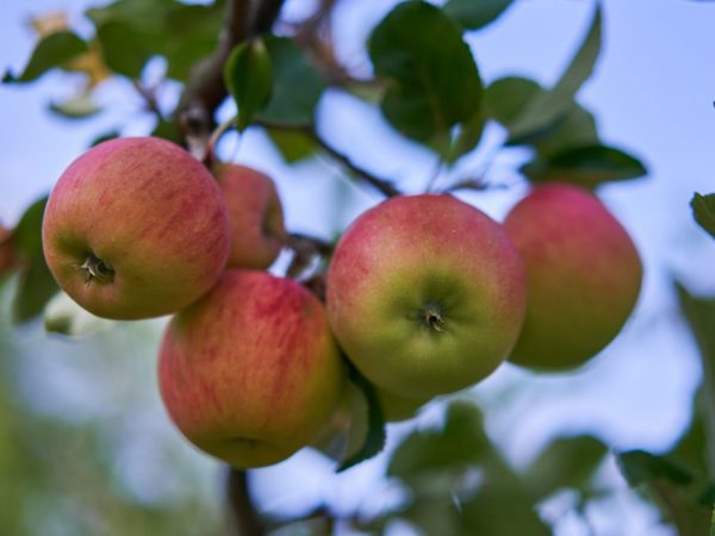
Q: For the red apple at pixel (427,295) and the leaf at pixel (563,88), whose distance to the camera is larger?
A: the leaf
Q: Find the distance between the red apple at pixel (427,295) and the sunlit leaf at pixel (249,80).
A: ~12.2 cm
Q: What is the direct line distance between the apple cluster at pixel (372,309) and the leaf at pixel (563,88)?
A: ~16.9 cm
